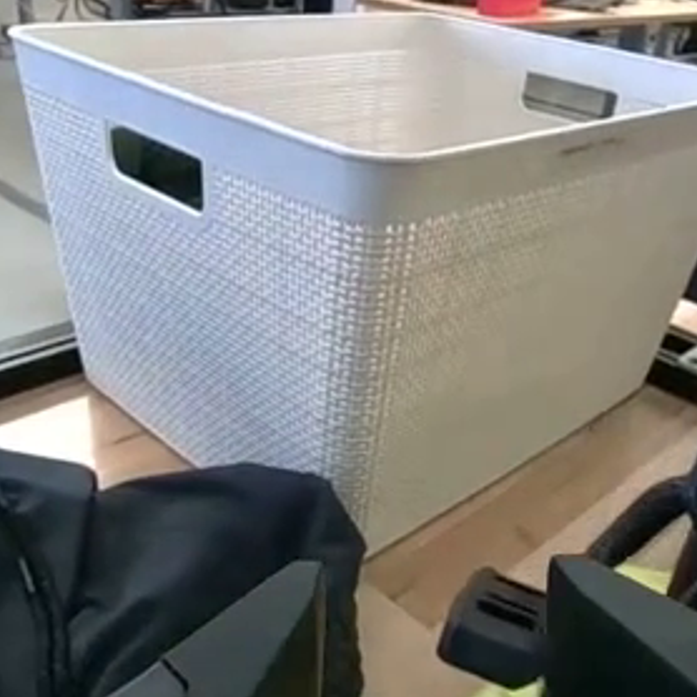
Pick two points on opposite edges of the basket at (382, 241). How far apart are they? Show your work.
Real span ≈ 40.4 cm
Opposite edges: (66, 282), (683, 282)
Span in the image = 683 - 66 = 617 px
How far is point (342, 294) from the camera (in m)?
0.333
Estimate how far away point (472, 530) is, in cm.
47.4
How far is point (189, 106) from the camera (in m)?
0.348
